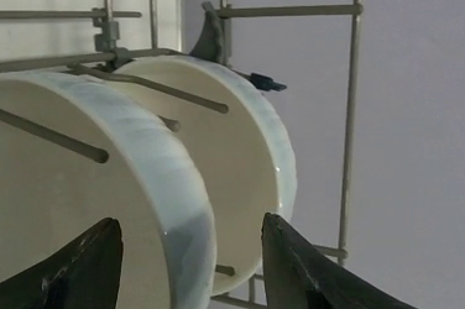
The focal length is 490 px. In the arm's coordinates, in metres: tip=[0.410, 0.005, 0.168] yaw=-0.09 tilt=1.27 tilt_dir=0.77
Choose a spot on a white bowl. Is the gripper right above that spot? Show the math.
White bowl: pixel (48, 189)
Going straight down, the gripper lands at: (46, 213)
Offset right in the image ≈ 0.000 m
Offset up in the image ≈ 0.008 m
Image right, in the arm's axes = (cos(yaw), sin(yaw)) = (cos(-0.09), sin(-0.09)) = (0.996, -0.090)
Image up, in the arm's axes = (-sin(yaw), cos(yaw)) = (0.090, 0.996)
Move = offset right * image right + offset up * image up = 0.000 * (0.996, -0.090) + 0.008 * (0.090, 0.996) = (0.001, 0.008) m
Goal = tip + move = (0.410, 0.005) + (0.001, 0.008) = (0.411, 0.013) m
Length of the move = sqrt(0.001^2 + 0.008^2) = 0.008 m
Lined up (within 0.02 m)? 0.008 < 0.02, so yes
